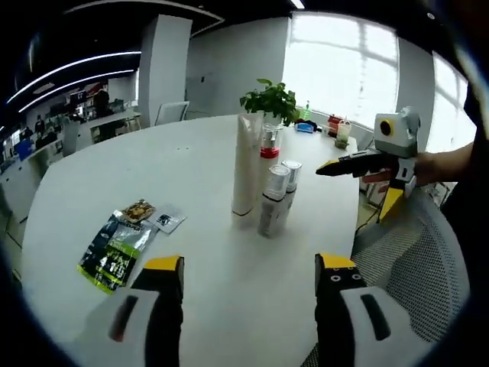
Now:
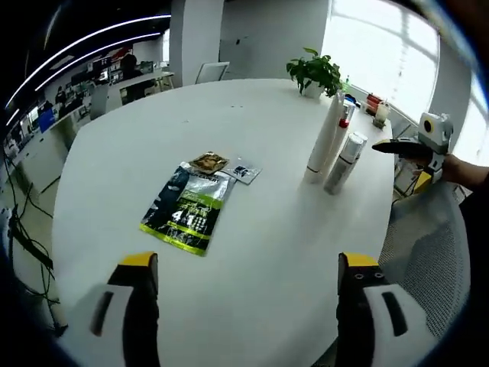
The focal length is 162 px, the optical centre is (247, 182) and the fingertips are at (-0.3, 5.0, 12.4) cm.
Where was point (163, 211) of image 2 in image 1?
[94, 256]
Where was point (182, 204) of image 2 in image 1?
[108, 252]
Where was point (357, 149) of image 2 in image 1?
[284, 182]
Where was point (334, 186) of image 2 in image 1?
[267, 229]
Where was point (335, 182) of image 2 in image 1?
[267, 224]
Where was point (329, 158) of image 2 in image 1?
[257, 197]
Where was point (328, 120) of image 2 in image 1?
[239, 153]
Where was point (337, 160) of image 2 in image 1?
[262, 199]
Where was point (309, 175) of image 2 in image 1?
[237, 219]
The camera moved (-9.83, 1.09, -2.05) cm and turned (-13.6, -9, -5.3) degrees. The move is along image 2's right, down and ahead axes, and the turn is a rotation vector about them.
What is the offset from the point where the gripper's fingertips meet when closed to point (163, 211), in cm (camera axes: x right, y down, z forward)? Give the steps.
Same point in image 1: (94, 256)
Lens distortion: too large to triangulate
Depth by eye ≈ 23.1 cm
Right of the camera ≈ -13.4 cm
Down from the camera ≈ 4.6 cm
From the fingertips = (right, down, depth) - fingertips = (-13.4, 4.6, 23.1) - (-0.3, 5.0, 12.4) = (-13.1, -0.4, 10.7) cm
Would closing now pinch that exact spot? no
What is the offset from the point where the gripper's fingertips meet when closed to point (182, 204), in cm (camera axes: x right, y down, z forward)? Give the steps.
Same point in image 1: (108, 252)
Lens distortion: too large to triangulate
Depth by eye ≈ 24.3 cm
Right of the camera ≈ -10.5 cm
Down from the camera ≈ 3.5 cm
From the fingertips = (right, down, depth) - fingertips = (-10.5, 3.5, 24.3) - (-0.3, 5.0, 12.4) = (-10.2, -1.5, 11.9) cm
Would closing now pinch that exact spot? no
